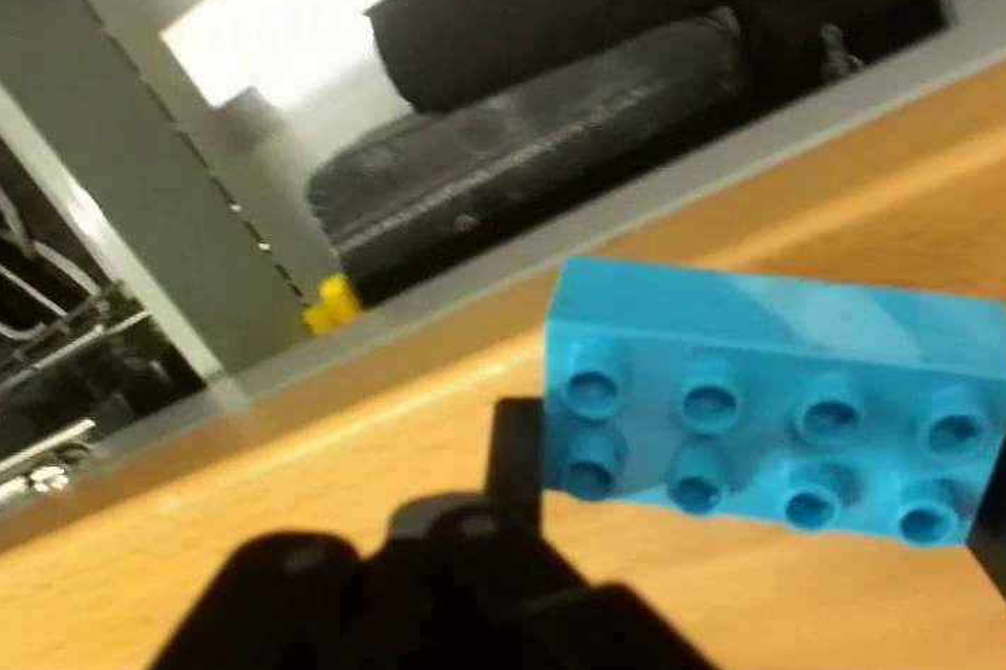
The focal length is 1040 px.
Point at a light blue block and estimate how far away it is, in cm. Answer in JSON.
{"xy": [769, 390], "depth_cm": 14.1}
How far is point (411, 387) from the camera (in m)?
0.21
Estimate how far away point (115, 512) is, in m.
0.26
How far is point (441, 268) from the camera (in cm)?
33.9
